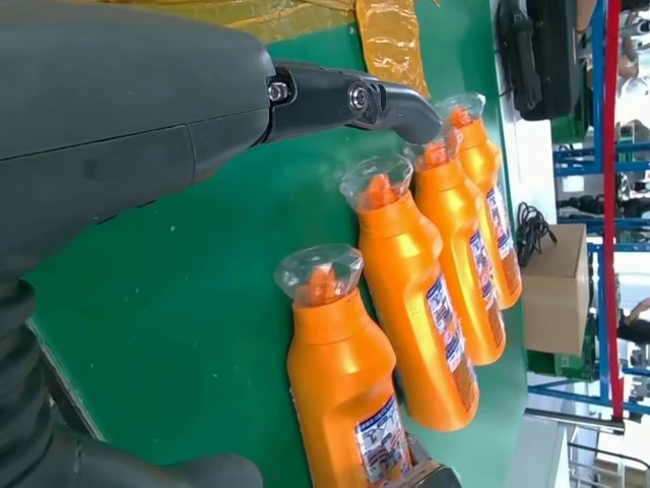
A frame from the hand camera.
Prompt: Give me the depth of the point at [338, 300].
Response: About 29.9 cm.

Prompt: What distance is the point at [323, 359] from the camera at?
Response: About 29.8 cm.

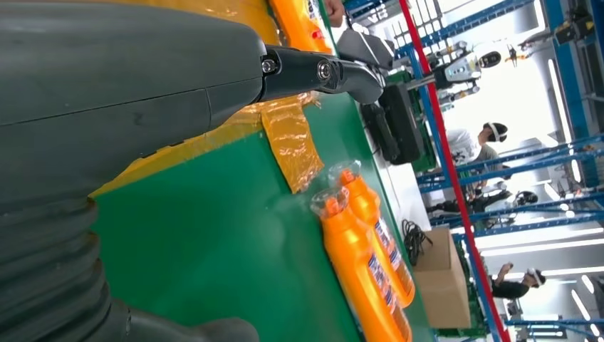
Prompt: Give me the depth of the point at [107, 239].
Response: About 20.8 cm.

